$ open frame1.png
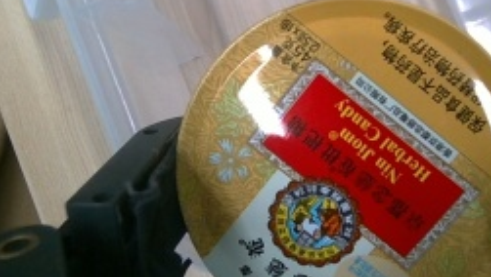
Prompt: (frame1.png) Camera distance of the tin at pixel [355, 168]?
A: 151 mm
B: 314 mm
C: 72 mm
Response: C

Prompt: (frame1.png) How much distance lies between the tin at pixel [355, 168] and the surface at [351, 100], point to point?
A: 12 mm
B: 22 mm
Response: A

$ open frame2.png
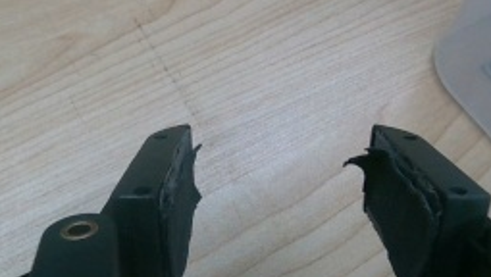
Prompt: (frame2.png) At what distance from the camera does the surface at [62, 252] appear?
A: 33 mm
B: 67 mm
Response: B

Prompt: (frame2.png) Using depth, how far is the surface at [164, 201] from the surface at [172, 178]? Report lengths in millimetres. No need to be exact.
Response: 8 mm

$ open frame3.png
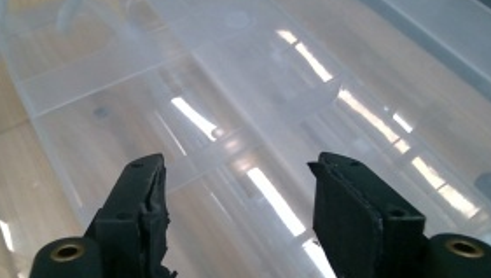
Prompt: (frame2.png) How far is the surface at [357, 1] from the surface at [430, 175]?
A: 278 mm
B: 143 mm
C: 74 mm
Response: B

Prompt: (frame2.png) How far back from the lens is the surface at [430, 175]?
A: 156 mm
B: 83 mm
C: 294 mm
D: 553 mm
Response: B

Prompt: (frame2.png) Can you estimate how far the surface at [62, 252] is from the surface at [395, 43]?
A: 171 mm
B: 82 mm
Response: A

